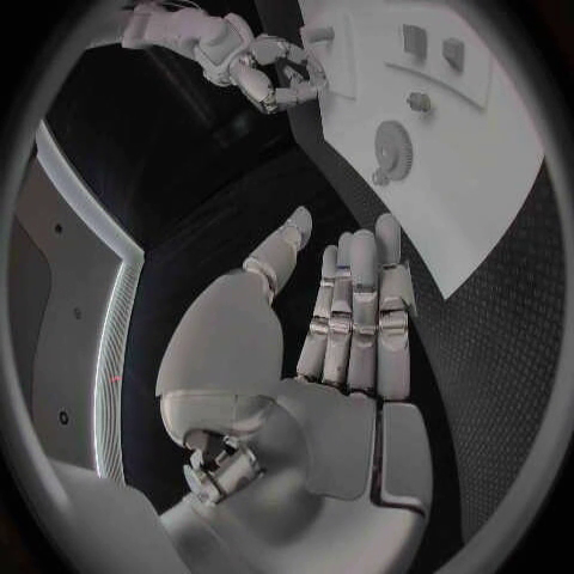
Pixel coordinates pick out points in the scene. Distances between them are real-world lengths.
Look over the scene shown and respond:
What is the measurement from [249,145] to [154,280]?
1.21 m

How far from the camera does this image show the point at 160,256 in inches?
48.35

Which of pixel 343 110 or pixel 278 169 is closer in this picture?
pixel 343 110

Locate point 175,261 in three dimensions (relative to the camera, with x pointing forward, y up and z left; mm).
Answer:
(1120, 168, 923)

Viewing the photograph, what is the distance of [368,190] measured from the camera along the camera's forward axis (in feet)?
0.91

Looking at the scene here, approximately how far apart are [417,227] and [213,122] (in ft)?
4.29

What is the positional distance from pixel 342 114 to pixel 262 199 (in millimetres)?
931

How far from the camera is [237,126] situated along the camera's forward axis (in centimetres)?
93.6

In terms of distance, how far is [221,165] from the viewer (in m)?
1.13

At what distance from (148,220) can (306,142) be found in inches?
60.32

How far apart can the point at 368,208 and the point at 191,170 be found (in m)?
1.36

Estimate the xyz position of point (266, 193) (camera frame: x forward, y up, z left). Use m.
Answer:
(1.098, 0.548, 0.167)

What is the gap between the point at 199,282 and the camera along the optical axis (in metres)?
0.95

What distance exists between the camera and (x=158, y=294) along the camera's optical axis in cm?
104.2

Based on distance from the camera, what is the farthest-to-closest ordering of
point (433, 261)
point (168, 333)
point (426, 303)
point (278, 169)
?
point (278, 169), point (168, 333), point (426, 303), point (433, 261)

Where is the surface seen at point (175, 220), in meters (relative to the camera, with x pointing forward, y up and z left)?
(1.304, 0.520, 1.111)

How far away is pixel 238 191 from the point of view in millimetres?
1203

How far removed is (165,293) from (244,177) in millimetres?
1007

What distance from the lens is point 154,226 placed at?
1230mm

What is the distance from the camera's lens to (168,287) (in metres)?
1.03

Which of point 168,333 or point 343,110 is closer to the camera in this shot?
point 343,110

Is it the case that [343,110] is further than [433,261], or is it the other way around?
[343,110]

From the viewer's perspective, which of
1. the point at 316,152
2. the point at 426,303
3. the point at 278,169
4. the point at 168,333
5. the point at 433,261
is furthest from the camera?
the point at 278,169
